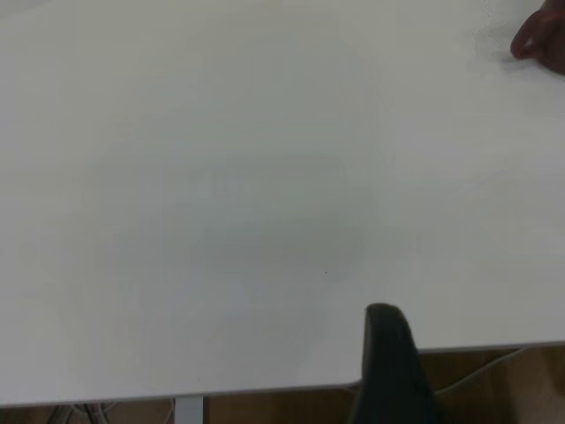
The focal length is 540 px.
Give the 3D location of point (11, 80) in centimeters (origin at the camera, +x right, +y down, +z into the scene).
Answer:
(-29.2, -14.5, 57.5)

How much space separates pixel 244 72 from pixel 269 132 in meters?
0.08

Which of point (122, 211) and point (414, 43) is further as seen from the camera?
point (414, 43)

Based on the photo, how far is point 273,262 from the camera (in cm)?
48.4

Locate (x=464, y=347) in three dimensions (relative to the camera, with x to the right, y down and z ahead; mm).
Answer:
(146, 107, 451)

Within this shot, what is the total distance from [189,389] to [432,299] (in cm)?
21.7

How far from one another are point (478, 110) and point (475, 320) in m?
0.22

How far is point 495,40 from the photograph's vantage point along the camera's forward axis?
588mm

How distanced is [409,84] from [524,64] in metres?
0.12

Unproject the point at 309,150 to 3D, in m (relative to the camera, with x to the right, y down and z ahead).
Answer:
(0.021, -0.067, 0.533)

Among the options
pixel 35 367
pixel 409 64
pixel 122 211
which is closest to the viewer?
pixel 35 367

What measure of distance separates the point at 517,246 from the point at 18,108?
0.51 metres

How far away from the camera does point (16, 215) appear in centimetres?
50.7

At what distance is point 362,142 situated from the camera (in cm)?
53.6

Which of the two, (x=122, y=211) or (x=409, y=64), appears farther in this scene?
(x=409, y=64)

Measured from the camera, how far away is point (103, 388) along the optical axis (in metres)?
0.44

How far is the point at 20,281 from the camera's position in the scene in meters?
0.48

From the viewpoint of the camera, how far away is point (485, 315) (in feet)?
1.51

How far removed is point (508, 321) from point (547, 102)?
238mm

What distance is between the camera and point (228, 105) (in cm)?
55.7

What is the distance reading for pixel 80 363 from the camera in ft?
1.47

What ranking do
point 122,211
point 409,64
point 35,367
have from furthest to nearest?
point 409,64, point 122,211, point 35,367

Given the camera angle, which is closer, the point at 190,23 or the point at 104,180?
the point at 104,180
